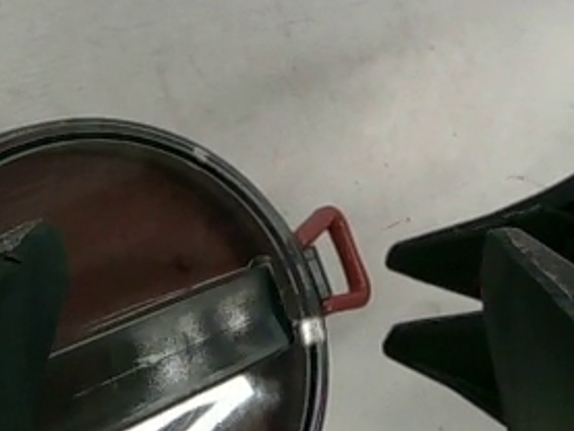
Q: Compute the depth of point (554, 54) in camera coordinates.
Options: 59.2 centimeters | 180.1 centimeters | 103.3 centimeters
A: 59.2 centimeters
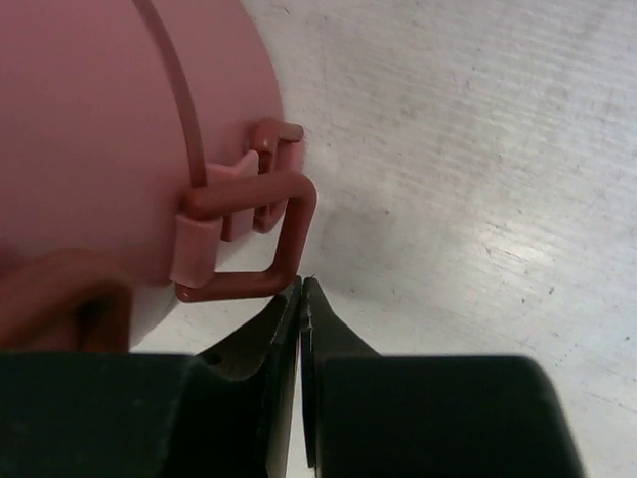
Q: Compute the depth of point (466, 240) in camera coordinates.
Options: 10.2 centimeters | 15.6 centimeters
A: 15.6 centimeters
